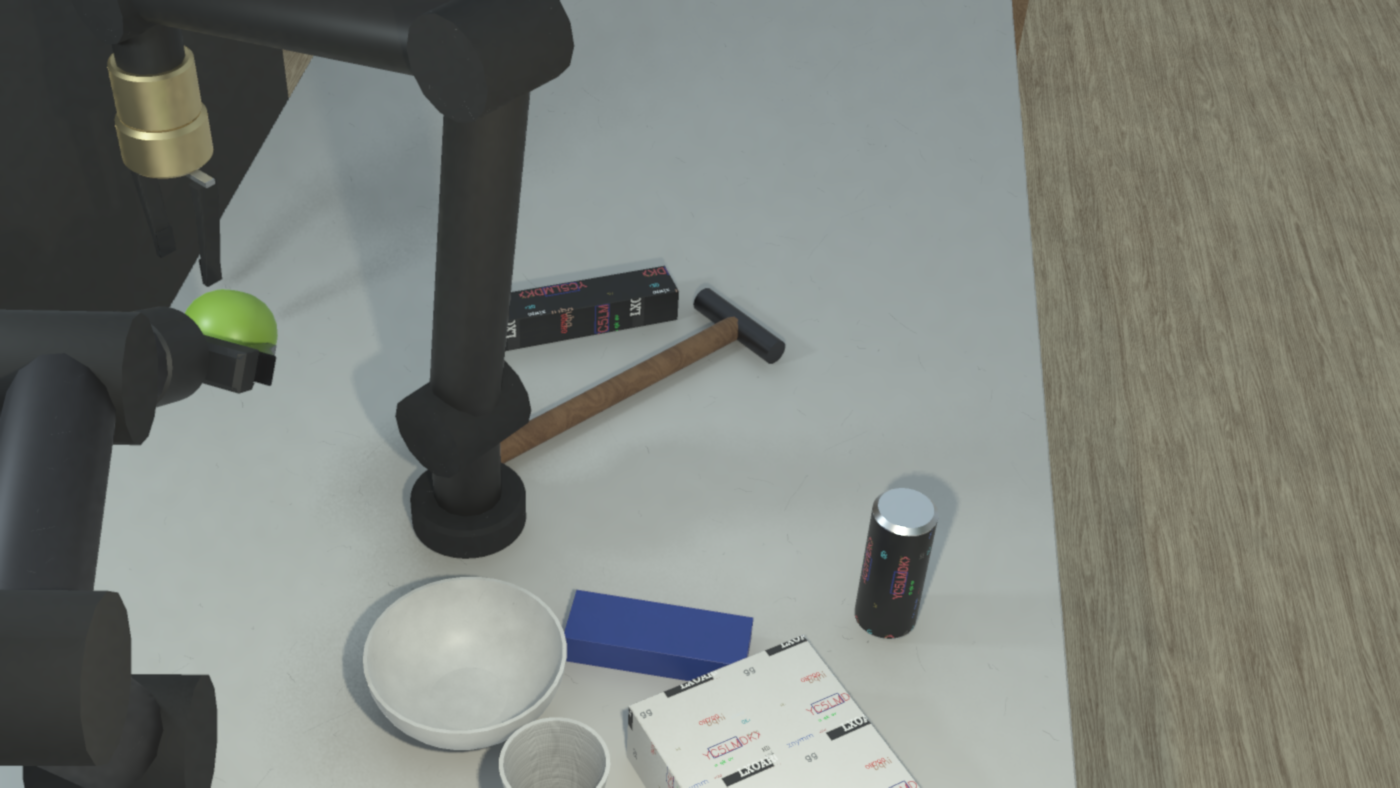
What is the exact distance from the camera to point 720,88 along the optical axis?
2040mm

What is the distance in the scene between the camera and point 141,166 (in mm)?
1448

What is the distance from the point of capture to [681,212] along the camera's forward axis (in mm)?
1833

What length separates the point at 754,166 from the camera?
6.271 ft

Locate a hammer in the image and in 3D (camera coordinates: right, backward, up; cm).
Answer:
[650, 372], at (-4.8, -158.8, 2.1)

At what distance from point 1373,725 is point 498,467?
1431 mm

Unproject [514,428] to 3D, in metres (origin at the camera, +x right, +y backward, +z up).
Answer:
(-0.156, -1.376, -0.029)

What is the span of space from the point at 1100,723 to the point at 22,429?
5.258 feet

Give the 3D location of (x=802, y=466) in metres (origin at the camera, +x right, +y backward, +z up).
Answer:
(0.096, -1.532, -0.068)

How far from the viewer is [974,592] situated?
1.424m

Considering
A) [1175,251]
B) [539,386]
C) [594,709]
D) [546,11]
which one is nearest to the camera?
[546,11]

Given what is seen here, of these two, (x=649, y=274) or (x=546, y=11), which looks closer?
(x=546, y=11)

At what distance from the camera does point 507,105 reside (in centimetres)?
111.6

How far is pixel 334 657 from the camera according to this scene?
1332 millimetres

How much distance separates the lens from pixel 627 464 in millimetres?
1521

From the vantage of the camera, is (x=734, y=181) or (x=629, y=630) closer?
(x=629, y=630)

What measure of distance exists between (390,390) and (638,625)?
0.399 metres

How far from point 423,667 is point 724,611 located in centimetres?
25.7

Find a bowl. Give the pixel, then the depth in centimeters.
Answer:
(465, 661), 132.9 centimeters
